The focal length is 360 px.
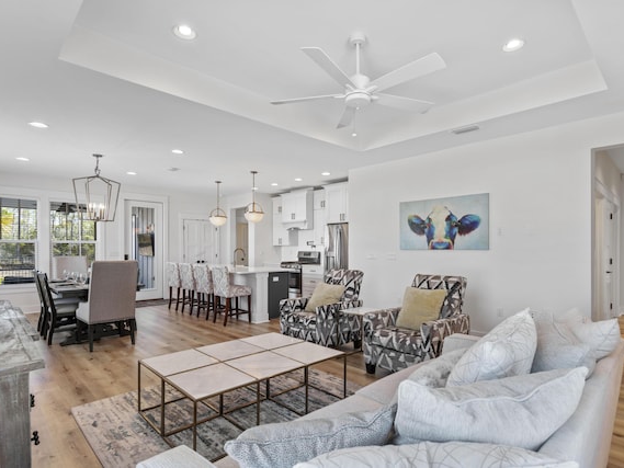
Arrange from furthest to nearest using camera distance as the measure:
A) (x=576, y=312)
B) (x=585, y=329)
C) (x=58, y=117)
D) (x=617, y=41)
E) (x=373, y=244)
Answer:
(x=373, y=244), (x=58, y=117), (x=617, y=41), (x=576, y=312), (x=585, y=329)

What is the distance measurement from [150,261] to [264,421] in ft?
21.6

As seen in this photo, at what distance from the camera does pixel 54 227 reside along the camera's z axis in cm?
697

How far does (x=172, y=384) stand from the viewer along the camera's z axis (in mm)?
2116

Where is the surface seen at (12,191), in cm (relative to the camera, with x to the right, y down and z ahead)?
(-528, -76, 655)

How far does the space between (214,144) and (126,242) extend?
434 cm

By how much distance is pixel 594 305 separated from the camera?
13.3 ft

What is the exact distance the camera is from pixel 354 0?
2.30 m

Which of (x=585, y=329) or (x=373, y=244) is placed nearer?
(x=585, y=329)

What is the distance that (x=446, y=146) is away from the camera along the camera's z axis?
4762 millimetres

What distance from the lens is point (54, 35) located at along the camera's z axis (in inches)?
91.6

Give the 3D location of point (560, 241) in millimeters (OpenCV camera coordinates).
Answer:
(2742, 85, 3918)

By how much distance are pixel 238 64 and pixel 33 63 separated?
146cm

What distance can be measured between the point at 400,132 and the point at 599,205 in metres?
3.17

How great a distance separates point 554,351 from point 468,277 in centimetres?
344

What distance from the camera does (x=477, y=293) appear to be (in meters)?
4.57

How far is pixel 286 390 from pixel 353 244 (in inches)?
136

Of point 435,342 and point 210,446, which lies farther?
point 435,342

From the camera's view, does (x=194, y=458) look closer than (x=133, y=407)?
Yes

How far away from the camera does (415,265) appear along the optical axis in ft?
17.2

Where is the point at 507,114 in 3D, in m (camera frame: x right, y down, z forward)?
(1.96, -1.20, 3.59)

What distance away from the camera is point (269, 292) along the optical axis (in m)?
6.02

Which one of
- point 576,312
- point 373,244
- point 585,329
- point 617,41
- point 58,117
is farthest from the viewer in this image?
point 373,244
